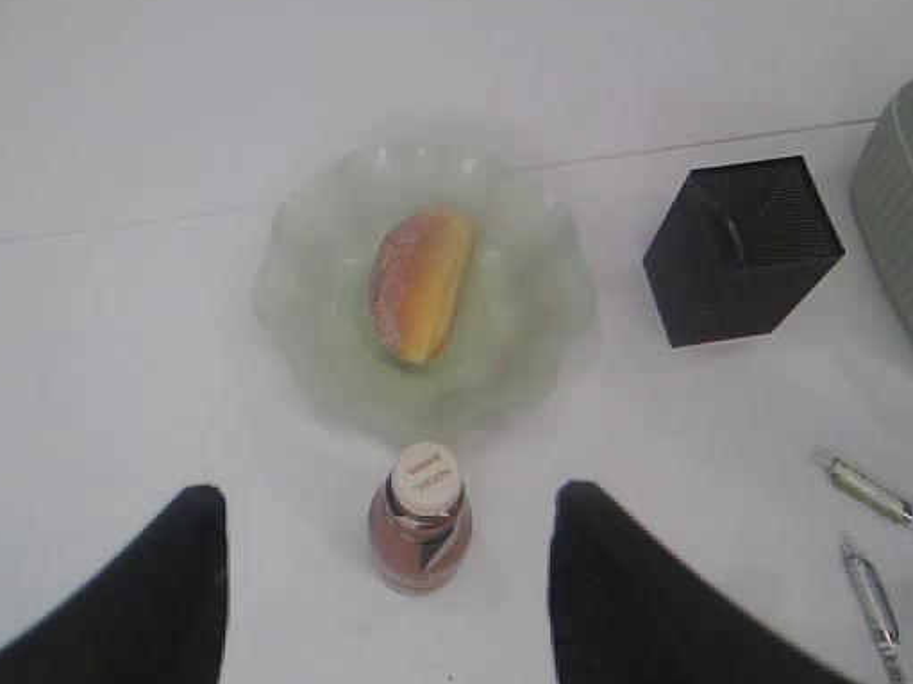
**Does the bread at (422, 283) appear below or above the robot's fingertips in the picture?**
Above

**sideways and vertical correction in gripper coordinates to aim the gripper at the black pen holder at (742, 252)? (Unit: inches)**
Right: 8.2 in, then down: 3.0 in

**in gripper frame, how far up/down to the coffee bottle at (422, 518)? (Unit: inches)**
Down: 6.3 in

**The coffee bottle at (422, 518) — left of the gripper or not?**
No

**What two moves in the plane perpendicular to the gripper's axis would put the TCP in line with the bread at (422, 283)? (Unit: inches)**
Right: 1.0 in, then down: 4.3 in

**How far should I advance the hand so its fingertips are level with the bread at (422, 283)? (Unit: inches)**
About 16.8 in

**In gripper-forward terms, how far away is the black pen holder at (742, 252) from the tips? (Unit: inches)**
About 15.3 in

